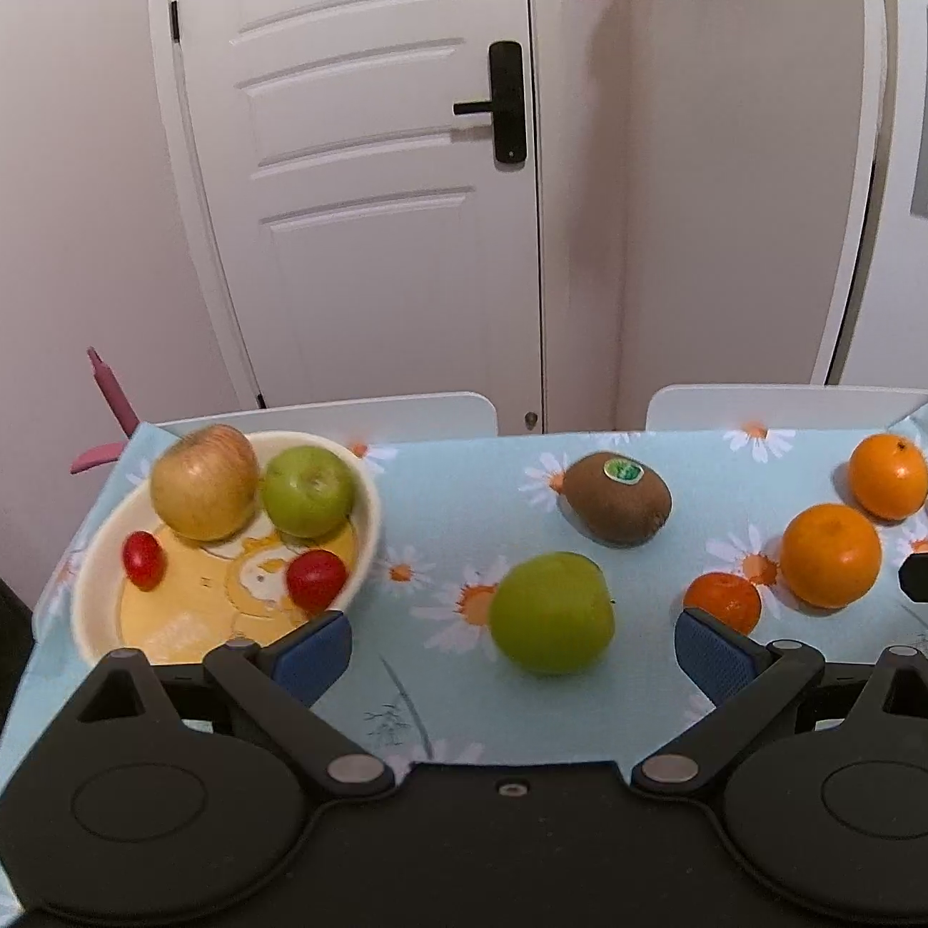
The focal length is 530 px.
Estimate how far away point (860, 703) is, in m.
0.07
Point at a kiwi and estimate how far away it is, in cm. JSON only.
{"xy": [617, 494], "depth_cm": 27.9}
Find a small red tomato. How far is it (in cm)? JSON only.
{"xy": [145, 562], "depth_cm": 26.2}
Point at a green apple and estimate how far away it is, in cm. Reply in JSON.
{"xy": [550, 613], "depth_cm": 21.3}
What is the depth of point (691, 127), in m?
0.59
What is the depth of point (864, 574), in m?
0.23
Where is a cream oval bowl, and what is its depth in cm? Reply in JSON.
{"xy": [101, 578], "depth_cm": 25.5}
